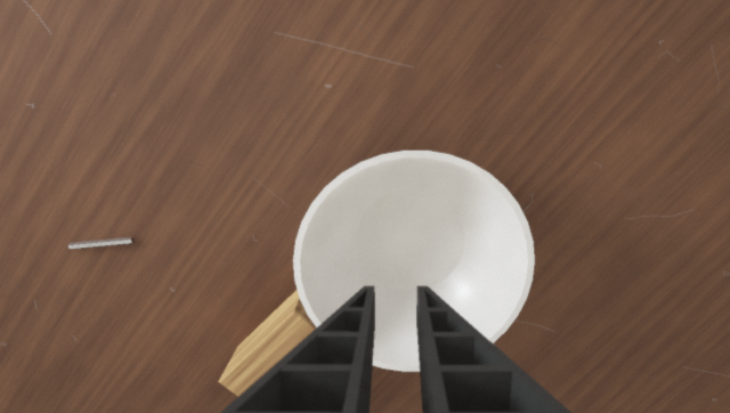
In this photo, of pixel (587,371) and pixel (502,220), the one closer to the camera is pixel (502,220).
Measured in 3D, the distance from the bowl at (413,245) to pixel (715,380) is 207 mm.
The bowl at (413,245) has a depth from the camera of 243 mm.
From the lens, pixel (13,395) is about 289 mm away.
